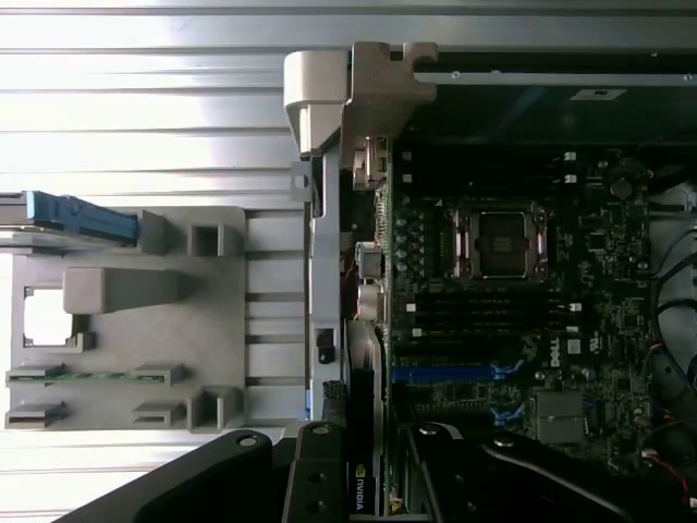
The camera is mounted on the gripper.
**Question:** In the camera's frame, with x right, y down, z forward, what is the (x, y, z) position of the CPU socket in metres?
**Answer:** (0.139, -0.029, 0.392)

